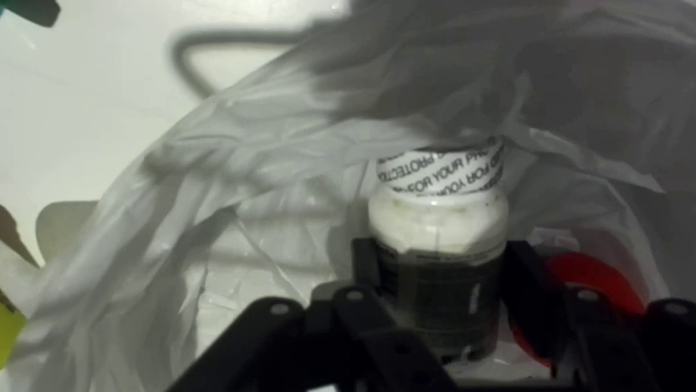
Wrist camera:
Question: how far apart the point at <591, 238> and the white dark-labelled bottle located at <439, 233>
Reply in plain English.
Answer: Taking depth into account, the point at <591, 238> and the white dark-labelled bottle located at <439, 233> are 0.079m apart.

Question: how far apart the point at <130, 69> and the point at <693, 26>
Reply in plain English.
Answer: Taking depth into account, the point at <130, 69> and the point at <693, 26> are 0.194m apart.

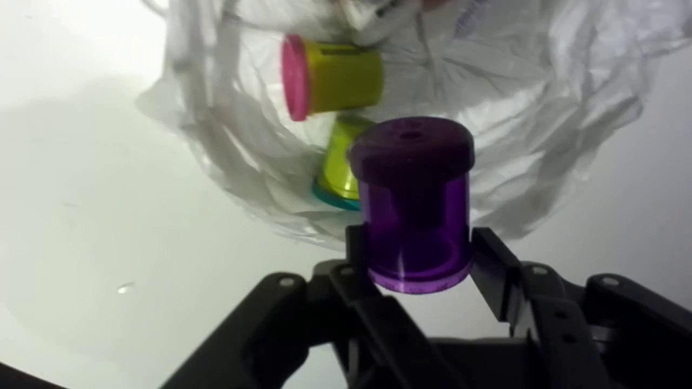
Question: how far apart the green-lidded tub located at <340, 167> and the point at <565, 213>
Reply in plain English.
Answer: Taking depth into account, the green-lidded tub located at <340, 167> and the point at <565, 213> are 0.264m apart.

Question: how far apart the purple container located at <413, 205> and the pink-lidded tub located at <344, 79>
Reply in plain English.
Answer: Taking depth into account, the purple container located at <413, 205> and the pink-lidded tub located at <344, 79> are 0.114m apart.

